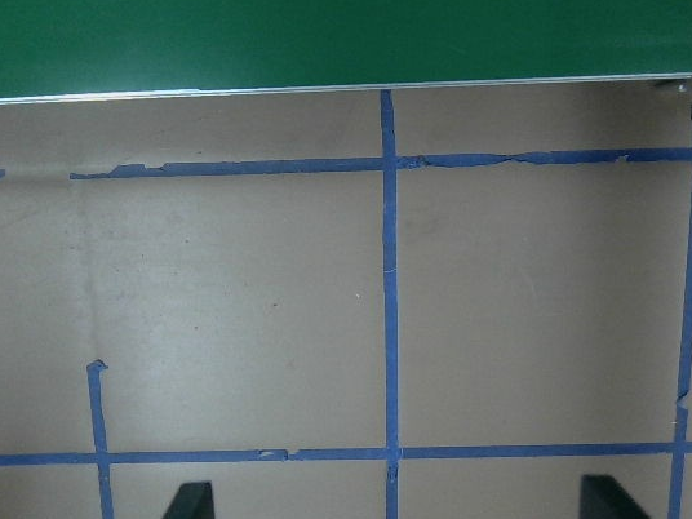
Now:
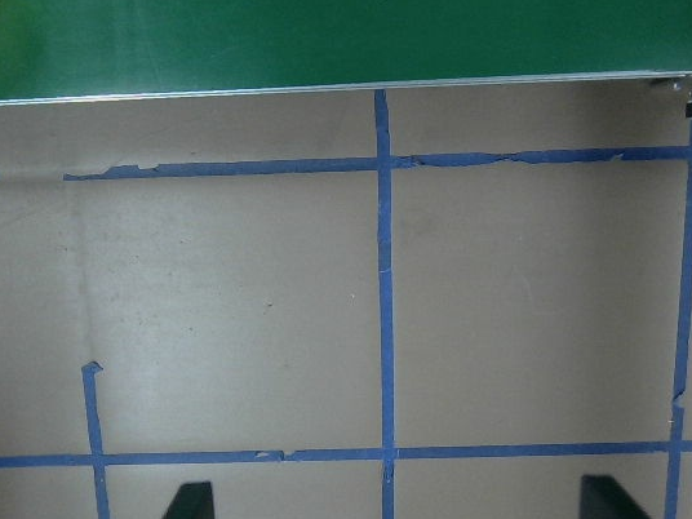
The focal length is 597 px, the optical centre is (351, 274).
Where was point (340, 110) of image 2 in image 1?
[345, 110]
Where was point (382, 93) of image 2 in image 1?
[388, 94]
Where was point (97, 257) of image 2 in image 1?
[102, 256]
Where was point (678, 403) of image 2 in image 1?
[682, 404]
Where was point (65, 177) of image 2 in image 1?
[71, 176]
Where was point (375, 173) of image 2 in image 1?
[380, 173]
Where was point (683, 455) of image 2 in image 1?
[687, 456]
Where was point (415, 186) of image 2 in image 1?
[420, 186]
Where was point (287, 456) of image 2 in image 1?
[291, 455]
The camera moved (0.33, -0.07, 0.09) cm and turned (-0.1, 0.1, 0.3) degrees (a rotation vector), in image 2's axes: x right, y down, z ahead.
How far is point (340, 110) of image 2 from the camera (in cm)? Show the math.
In image 1: (345, 110)
Lens distortion: small
Corrected for the turn = (345, 110) rotated by (0.1, -0.1, -0.3) degrees = (343, 109)
Shift in x = 343 − 340 = 3 px, too small to triangulate
Depth by eye ≈ 46.0 cm
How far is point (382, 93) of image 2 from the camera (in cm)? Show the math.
In image 1: (388, 94)
Lens distortion: small
Corrected for the turn = (388, 94) rotated by (0.1, -0.1, -0.3) degrees = (386, 93)
Shift in x = 386 − 382 = 4 px, too small to triangulate
Depth by eye ≈ 45.8 cm
